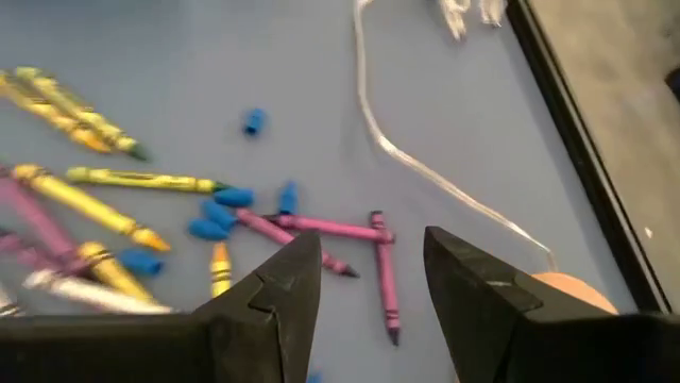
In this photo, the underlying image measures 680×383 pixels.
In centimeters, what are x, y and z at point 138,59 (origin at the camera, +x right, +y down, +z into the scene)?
(-14.1, -9.3, 24.2)

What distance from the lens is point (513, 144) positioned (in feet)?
1.07

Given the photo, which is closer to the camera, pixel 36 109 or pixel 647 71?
pixel 36 109

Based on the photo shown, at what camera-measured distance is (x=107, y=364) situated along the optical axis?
3.6cm

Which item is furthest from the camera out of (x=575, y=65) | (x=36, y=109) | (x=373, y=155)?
(x=575, y=65)

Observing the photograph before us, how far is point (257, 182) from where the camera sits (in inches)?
9.38

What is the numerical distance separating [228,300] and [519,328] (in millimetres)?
52

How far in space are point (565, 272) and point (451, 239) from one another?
10.36 inches

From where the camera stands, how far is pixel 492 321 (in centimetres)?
6.9

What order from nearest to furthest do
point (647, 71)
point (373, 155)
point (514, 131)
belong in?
point (373, 155) → point (514, 131) → point (647, 71)

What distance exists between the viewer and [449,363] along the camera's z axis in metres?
0.24

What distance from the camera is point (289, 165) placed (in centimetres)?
25.0

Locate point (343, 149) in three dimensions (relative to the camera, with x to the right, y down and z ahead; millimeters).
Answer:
(5, -32, 268)

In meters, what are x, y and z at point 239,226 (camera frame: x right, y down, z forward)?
(-0.064, 0.023, 0.225)

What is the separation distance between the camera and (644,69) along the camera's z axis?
2118 mm

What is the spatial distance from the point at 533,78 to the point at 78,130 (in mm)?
413

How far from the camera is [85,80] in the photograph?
0.23 meters

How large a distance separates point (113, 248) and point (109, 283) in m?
0.02

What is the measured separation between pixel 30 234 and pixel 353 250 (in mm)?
188

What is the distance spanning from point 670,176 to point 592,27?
3.256 feet

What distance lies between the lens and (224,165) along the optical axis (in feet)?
0.77

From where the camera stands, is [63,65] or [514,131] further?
[514,131]
